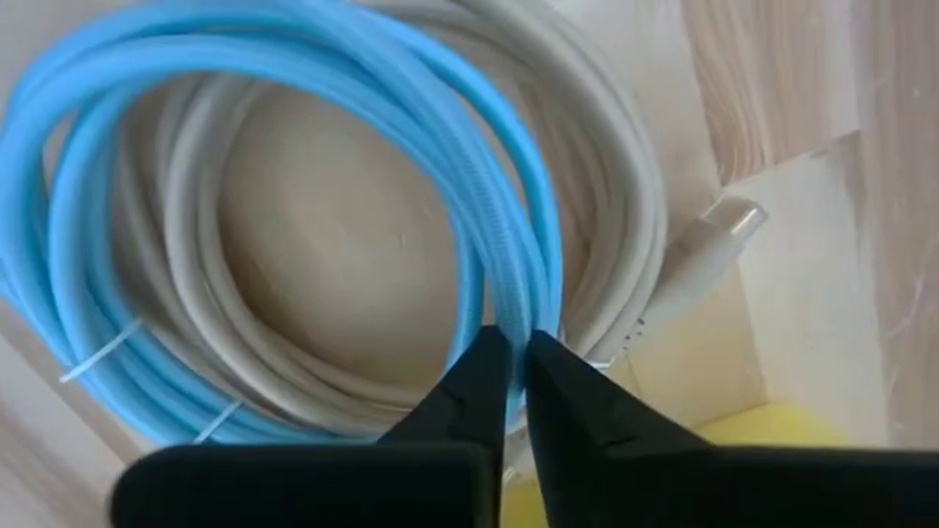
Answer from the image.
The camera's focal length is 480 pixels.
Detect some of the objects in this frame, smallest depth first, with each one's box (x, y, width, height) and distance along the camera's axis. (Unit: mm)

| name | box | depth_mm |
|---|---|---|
| beige coiled cable | [116, 0, 550, 436] | 130 |
| yellow object | [502, 405, 346, 123] | 173 |

